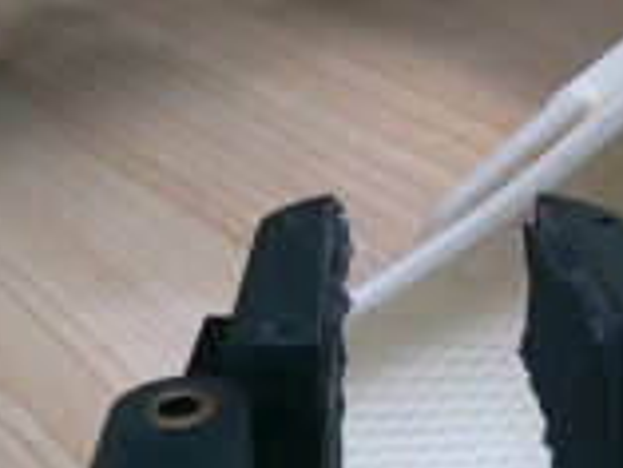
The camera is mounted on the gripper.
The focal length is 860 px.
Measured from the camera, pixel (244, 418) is 7 centimetres away.
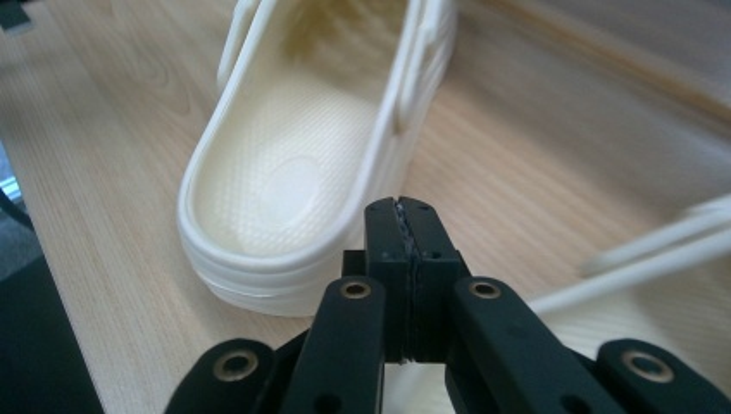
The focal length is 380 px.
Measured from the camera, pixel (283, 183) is 20 centimetres away.
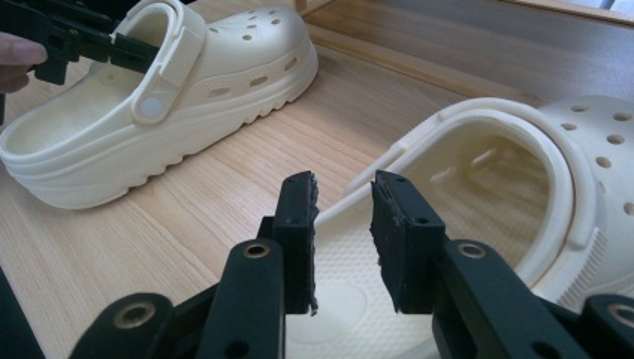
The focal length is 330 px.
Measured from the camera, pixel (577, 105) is 18 centimetres away.
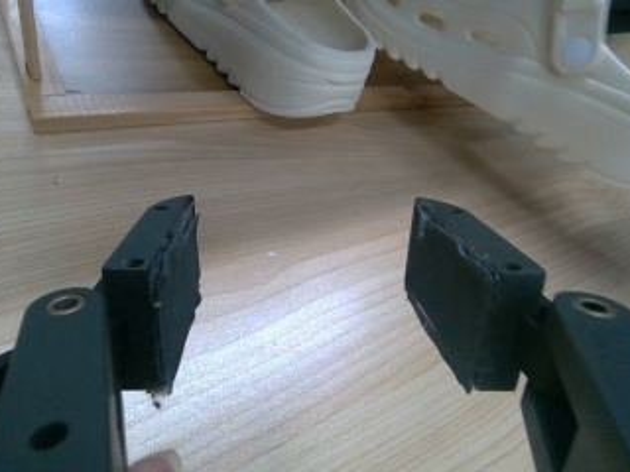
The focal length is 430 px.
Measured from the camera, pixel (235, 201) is 23 centimetres away.
